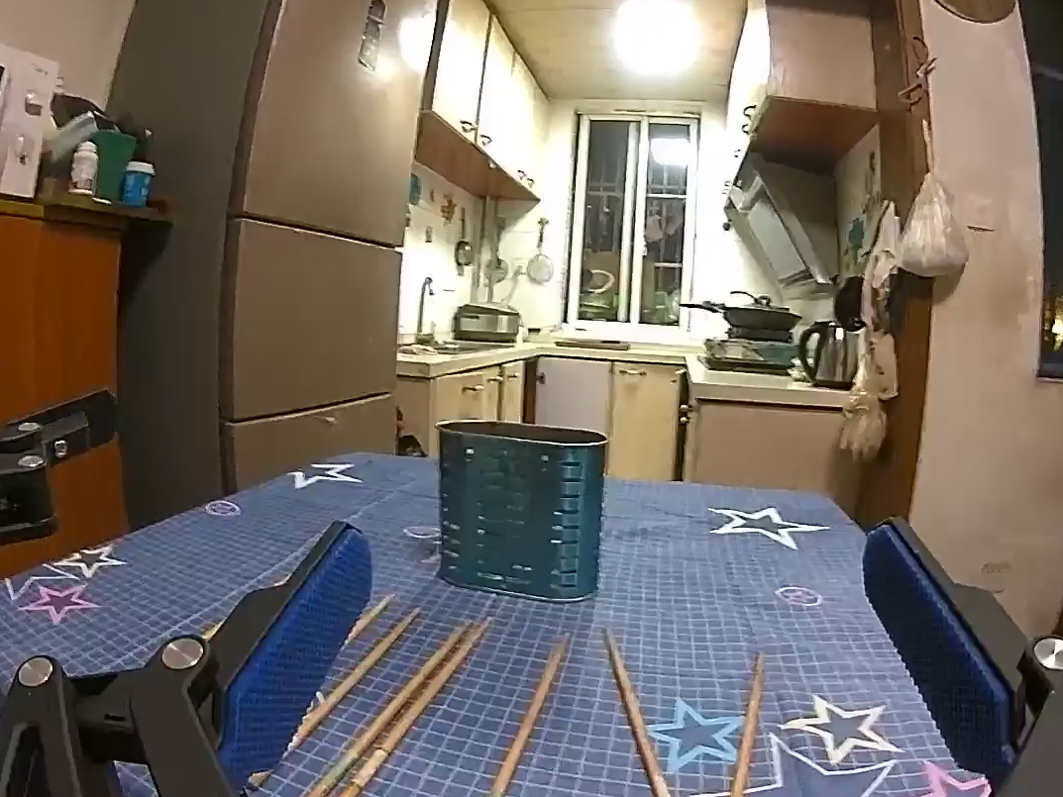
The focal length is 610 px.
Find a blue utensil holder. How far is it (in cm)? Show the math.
Pixel: (518, 486)
Edge pixels: (439, 505), (602, 516)
Apparent size = sqrt((602 - 439)^2 + (516 - 505)^2) = 163 px
Actual size: about 14.2 cm
Distance = focal length * actual size / apparent size = 610 * 14.2 / 163 = 53.1 cm
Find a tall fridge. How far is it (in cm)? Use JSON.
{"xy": [265, 75], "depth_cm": 87.1}
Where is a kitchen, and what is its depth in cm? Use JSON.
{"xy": [645, 205], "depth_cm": 378.7}
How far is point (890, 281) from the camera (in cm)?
148.0
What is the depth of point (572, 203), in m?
3.772
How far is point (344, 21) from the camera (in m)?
1.040
